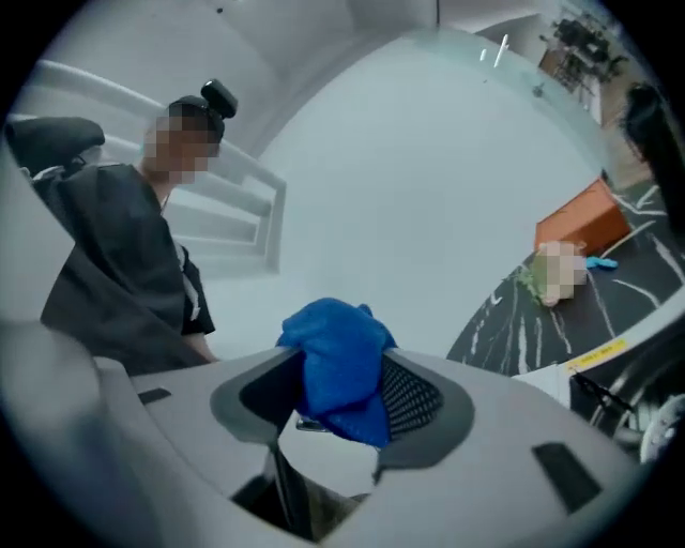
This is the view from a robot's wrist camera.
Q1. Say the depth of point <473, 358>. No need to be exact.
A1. 0.33 m

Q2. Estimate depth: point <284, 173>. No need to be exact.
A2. 1.08 m

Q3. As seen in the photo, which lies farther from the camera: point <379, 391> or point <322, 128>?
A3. Point <322, 128>

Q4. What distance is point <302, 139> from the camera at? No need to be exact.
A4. 1.05 m

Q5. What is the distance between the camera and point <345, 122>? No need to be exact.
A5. 0.91 m

